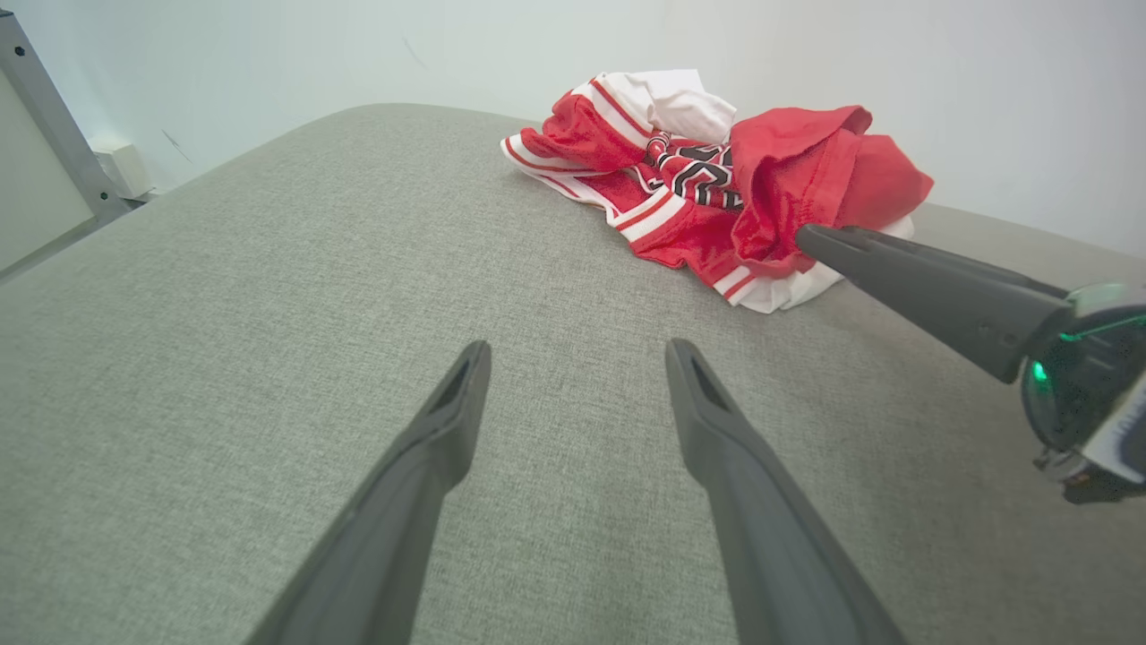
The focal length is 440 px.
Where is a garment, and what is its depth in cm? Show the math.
Pixel: (710, 186)
Opposite edges: (501, 142), (912, 231)
Size in the image = sqrt((912 - 501)**2 + (231 - 142)**2) = 421 px
True size ~ 26.2 cm
Depth = focal length * true size / size in the image = 440 * 26.2 / 421 = 27.4 cm
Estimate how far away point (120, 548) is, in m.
0.138
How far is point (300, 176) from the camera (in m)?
0.303
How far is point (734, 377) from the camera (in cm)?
19.9
